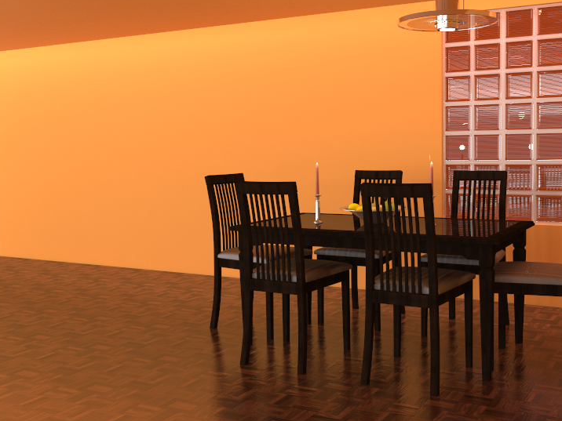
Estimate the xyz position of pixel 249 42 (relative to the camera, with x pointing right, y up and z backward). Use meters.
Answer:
(-0.22, 1.17, -4.83)

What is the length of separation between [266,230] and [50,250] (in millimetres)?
3643

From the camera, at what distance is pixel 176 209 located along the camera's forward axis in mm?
5291

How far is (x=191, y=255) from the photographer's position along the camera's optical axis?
526 cm

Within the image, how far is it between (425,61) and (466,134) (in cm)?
51

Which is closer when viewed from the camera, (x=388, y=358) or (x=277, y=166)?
(x=388, y=358)

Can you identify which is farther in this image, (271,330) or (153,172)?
(153,172)

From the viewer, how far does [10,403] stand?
268 centimetres

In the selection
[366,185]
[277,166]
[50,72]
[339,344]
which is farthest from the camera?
[50,72]

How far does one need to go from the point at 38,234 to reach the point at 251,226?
346 centimetres

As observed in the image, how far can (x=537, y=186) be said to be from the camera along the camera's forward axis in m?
3.92

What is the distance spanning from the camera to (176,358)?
3170mm

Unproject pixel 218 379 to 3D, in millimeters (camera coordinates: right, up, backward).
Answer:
(-253, -689, -2875)

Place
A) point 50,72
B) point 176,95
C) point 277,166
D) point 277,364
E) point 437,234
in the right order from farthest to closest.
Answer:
point 50,72, point 176,95, point 277,166, point 277,364, point 437,234

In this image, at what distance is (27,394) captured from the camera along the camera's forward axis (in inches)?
109

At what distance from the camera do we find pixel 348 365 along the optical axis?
2.99 m

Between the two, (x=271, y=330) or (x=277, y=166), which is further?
(x=277, y=166)

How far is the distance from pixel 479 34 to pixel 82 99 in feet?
10.6

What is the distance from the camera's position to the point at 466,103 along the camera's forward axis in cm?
409

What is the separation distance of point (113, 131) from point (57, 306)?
1.75 meters

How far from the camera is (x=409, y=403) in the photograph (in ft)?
8.31

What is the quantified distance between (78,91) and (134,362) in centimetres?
321

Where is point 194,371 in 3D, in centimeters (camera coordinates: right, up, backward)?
(-37, -68, -299)
